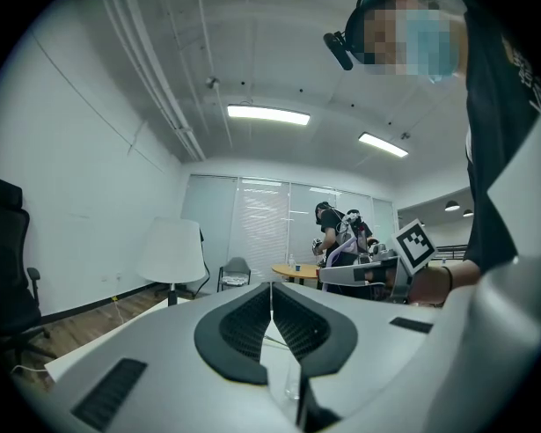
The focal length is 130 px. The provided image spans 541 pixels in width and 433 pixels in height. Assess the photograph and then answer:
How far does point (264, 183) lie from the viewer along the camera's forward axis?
8.809 feet

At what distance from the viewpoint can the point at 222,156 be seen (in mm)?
2718

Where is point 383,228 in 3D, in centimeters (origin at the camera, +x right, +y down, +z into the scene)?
(288.6, 29.3, 278.9)

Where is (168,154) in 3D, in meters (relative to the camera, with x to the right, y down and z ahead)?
(-1.937, -1.196, 2.023)

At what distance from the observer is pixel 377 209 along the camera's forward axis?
286.0 centimetres

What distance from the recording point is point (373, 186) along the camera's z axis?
2.972m

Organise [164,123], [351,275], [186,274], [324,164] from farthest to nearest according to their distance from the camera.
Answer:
[324,164] → [164,123] → [186,274] → [351,275]

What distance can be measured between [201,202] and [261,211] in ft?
4.067

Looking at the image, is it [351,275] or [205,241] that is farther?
[205,241]

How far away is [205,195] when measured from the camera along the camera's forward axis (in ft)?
8.233

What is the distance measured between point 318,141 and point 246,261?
3.185 m

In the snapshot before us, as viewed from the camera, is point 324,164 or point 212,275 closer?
point 212,275

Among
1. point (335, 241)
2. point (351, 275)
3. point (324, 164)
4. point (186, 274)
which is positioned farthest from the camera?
point (324, 164)

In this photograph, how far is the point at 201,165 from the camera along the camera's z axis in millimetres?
2622

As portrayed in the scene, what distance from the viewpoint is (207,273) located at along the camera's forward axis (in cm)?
222.2

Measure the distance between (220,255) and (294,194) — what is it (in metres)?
1.895

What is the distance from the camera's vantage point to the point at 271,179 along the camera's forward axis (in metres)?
2.694

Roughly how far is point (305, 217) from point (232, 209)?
1453 mm

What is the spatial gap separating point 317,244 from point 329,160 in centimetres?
251.3

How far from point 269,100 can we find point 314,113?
0.891 metres

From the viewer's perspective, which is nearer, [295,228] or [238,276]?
[238,276]

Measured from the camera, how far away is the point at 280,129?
2747 mm

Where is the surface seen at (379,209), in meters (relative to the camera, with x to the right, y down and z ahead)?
(2.798, -0.177, 2.869)
